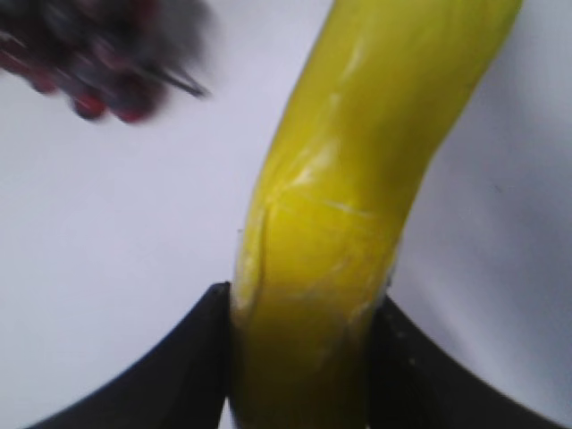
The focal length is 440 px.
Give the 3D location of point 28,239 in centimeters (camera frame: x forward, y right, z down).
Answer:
(25.7, -14.9, 2.3)

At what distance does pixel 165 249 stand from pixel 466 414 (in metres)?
0.20

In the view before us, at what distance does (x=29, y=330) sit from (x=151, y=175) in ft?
0.44

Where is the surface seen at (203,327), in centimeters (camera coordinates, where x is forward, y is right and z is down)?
(9.4, -1.8, 2.7)

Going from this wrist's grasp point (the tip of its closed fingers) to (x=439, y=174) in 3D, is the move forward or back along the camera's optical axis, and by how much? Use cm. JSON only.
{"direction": "forward", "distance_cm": 7.8}

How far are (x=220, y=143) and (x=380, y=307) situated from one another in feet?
0.46

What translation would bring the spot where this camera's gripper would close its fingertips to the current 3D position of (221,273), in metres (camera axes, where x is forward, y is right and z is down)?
(0.114, -0.037, 0.008)

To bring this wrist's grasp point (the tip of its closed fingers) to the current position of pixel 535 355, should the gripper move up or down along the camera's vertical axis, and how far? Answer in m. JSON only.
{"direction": "down", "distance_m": 0.041}

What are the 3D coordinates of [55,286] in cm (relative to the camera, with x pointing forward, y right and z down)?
(26.0, -13.5, 5.1)

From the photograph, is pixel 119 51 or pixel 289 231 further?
pixel 119 51

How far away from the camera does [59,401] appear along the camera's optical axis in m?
0.28

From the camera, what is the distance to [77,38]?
0.557 ft

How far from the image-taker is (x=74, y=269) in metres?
0.26

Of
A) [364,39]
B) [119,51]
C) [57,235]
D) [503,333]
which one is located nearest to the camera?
[364,39]

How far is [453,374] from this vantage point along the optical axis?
7.6 cm

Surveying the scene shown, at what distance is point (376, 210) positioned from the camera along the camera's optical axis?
8.4 centimetres

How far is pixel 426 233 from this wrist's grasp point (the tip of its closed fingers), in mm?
108

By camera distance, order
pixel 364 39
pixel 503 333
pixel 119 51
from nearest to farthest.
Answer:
pixel 364 39
pixel 119 51
pixel 503 333

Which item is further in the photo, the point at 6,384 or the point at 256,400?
the point at 6,384

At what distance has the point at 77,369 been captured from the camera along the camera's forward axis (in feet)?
0.89

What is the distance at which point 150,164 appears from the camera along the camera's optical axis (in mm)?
228

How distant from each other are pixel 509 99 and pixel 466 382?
5.78 inches

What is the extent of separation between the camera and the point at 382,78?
0.08m

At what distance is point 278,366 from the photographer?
8.9cm

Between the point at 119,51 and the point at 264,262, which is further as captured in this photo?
the point at 119,51

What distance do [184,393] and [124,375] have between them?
0.01m
